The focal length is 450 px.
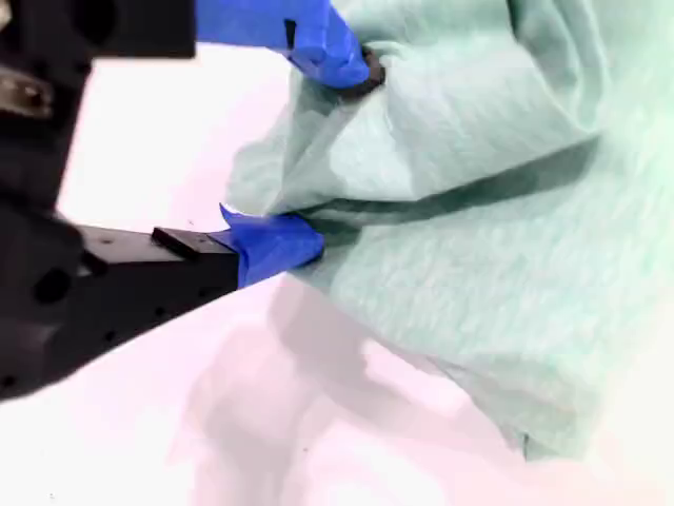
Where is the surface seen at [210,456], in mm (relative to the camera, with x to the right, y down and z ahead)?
(-63, 99, 194)

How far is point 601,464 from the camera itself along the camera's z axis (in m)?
0.119

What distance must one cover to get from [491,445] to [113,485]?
196mm

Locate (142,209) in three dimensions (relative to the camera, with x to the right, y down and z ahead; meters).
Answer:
(-0.130, -0.023, 0.274)

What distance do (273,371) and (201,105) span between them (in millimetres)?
172

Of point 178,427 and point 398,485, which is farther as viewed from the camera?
point 178,427

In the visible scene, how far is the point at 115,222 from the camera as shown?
289mm

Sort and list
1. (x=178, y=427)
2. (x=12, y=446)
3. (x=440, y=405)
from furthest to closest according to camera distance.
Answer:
1. (x=12, y=446)
2. (x=178, y=427)
3. (x=440, y=405)

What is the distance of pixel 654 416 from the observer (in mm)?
115

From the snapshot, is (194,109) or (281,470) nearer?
(281,470)

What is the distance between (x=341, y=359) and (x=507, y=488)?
6.7cm

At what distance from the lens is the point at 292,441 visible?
0.172m

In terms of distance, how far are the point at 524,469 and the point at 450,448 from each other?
0.022 meters

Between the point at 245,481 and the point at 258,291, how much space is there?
0.081m

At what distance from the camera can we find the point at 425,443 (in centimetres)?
14.4

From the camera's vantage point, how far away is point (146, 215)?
0.883 ft

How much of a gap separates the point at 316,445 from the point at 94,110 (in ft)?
1.046

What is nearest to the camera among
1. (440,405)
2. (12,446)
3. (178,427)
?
(440,405)

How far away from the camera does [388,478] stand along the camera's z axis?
5.83 inches

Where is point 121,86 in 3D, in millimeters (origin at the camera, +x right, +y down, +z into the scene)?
(-168, -122, 327)

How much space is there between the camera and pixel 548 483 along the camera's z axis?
12.4 centimetres

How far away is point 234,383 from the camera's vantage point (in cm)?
19.7

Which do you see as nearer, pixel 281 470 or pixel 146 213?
pixel 281 470
